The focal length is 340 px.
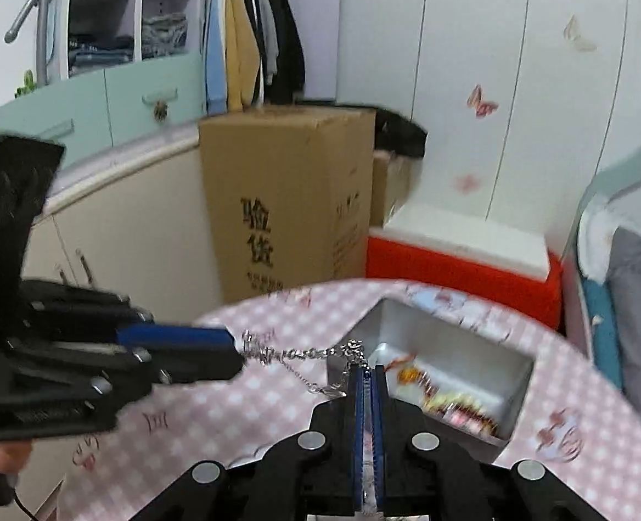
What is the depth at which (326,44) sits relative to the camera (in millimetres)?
1220

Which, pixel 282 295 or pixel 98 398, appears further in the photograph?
pixel 282 295

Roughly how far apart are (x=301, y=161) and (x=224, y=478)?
2.587ft

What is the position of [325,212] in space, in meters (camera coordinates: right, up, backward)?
(0.011, 0.122, -0.863)

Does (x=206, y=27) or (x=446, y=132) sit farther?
(x=446, y=132)

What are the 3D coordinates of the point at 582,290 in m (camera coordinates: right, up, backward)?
(0.845, -0.079, -0.865)

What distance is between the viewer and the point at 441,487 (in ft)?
0.18

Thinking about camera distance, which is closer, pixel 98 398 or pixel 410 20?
pixel 98 398

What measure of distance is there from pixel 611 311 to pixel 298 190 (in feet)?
3.15

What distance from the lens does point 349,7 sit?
1140 mm

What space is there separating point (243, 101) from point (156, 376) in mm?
1148

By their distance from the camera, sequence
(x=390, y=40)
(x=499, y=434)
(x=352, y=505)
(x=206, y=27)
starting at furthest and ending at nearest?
(x=390, y=40) > (x=206, y=27) > (x=499, y=434) > (x=352, y=505)

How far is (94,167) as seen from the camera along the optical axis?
77.9cm

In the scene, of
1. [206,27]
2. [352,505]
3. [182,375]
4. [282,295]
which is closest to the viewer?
[352,505]

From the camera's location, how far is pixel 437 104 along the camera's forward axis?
1.20 meters

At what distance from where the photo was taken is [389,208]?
4.080ft

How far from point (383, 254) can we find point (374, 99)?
26.24 inches

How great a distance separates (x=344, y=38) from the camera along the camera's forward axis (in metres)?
1.23

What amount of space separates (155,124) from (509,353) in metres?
1.07

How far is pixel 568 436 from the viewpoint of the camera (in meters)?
0.21

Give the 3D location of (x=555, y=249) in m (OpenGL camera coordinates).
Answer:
(0.990, 0.068, -1.200)

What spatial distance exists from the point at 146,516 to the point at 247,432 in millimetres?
223

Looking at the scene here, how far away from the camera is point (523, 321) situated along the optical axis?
33.9 centimetres
